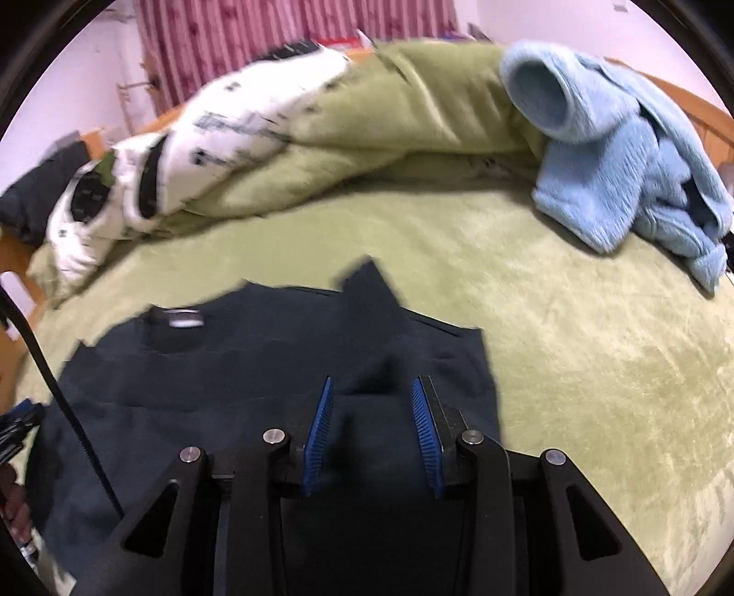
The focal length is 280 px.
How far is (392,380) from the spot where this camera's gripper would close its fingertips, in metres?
0.03

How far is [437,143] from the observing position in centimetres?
31.6

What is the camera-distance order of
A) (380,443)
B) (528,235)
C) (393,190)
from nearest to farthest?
(380,443)
(528,235)
(393,190)

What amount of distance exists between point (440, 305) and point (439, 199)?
0.660 feet

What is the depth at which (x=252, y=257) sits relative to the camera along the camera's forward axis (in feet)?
1.06

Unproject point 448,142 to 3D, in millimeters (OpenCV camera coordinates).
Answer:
(99, -222, 312)

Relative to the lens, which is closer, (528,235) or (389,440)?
(389,440)

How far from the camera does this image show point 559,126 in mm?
208

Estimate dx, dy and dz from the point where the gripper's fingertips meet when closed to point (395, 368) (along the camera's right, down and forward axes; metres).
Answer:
(0.012, -0.004, 0.030)

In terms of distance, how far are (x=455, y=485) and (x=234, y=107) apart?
1.536 ft

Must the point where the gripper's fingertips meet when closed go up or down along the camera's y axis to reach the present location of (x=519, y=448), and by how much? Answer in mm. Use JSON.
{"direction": "down", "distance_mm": 50}

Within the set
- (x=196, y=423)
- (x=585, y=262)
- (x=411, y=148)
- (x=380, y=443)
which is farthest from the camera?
(x=411, y=148)

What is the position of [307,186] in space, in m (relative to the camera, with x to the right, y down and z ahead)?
(-0.093, -0.179, 0.369)

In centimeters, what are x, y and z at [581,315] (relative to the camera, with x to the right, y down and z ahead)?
(19.0, 0.3, 20.7)

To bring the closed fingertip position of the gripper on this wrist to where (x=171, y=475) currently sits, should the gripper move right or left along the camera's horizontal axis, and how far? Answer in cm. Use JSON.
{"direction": "left", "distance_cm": 5.8}

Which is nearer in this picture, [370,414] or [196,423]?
[370,414]

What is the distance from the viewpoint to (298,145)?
356mm

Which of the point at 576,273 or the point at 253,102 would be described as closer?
the point at 576,273

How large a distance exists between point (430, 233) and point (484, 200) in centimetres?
12.5

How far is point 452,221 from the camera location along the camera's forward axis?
32.3 cm

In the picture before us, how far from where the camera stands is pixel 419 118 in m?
0.29

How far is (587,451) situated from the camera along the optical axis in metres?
0.13

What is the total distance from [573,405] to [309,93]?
1.607ft

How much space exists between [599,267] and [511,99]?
0.22 m

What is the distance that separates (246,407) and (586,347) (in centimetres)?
26.9

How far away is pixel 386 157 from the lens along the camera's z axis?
1.175 feet

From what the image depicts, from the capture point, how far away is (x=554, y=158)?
0.859ft
